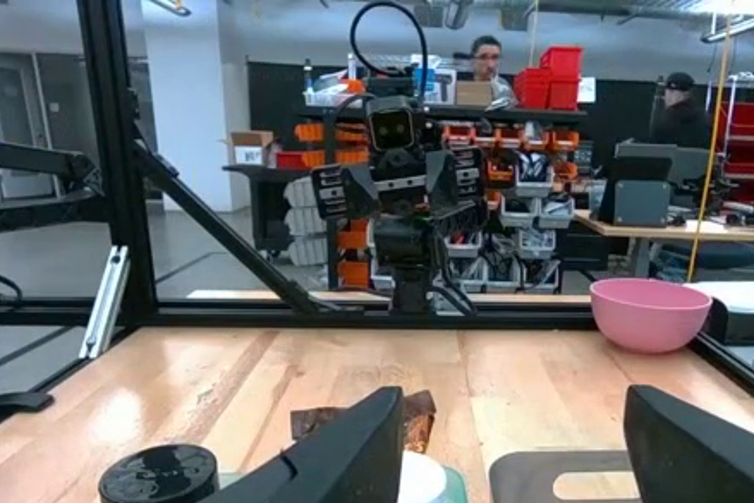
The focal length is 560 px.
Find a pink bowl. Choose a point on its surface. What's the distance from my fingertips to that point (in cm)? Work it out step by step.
Where the fingertips would meet: at (513, 406), depth: about 10.9 cm
Pink bowl: at (650, 309), depth: about 65.2 cm
Ahead = object depth - fingertip depth = 65.2 - 10.9 = 54.3 cm
Right of the fingertips: about 21.3 cm
Down from the fingertips: about -2.0 cm
Straight-line distance = sqrt(ahead^2 + right^2 + down^2) = sqrt(54.3^2 + 21.3^2 + (-2.0)^2) = 58.4 cm
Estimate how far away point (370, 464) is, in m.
0.080
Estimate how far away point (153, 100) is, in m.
5.137
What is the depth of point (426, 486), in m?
0.237
